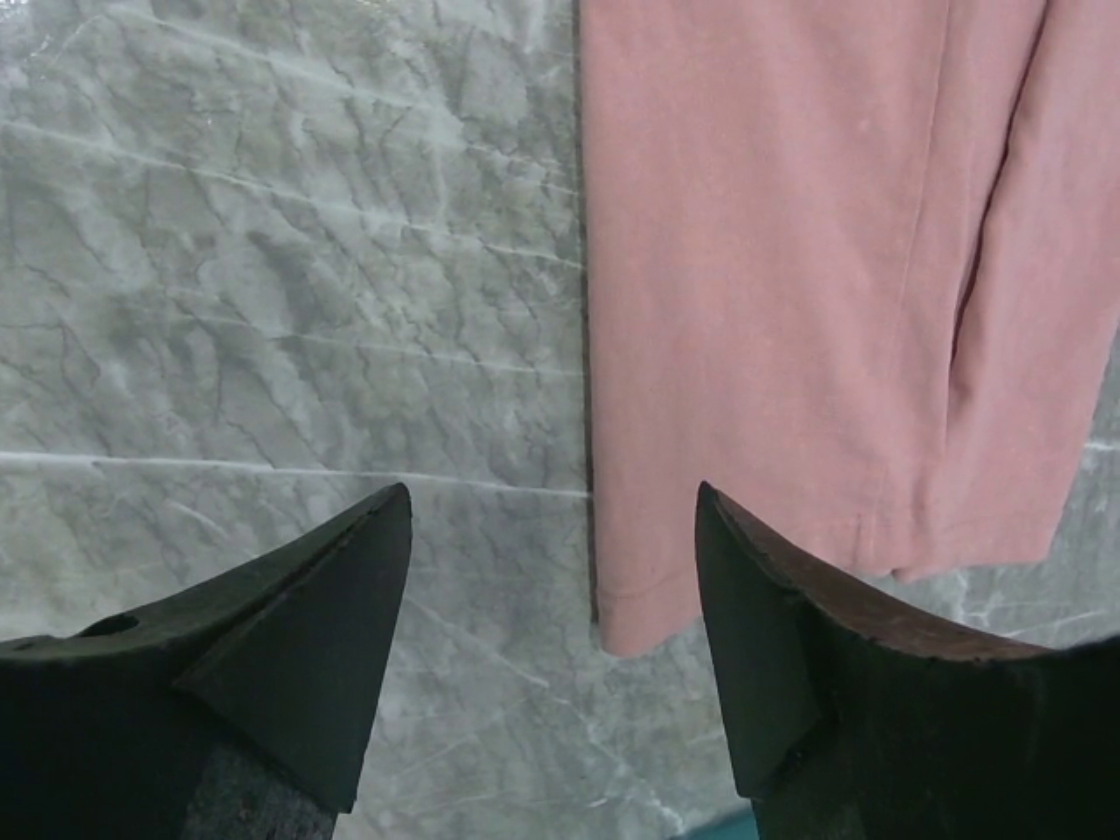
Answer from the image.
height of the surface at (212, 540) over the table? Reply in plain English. Relative to the table, the height of the surface at (212, 540) is 0.000 meters.
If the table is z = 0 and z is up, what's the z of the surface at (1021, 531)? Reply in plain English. Measured up from the table, the surface at (1021, 531) is at 0.016 meters.
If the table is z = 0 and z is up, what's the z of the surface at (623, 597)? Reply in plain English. The surface at (623, 597) is 0.016 meters above the table.
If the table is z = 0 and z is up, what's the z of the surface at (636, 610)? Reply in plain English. Relative to the table, the height of the surface at (636, 610) is 0.017 meters.
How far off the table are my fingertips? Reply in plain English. The tool tip's height over the table is 0.068 meters.
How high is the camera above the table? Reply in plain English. The lens's height over the table is 0.190 meters.
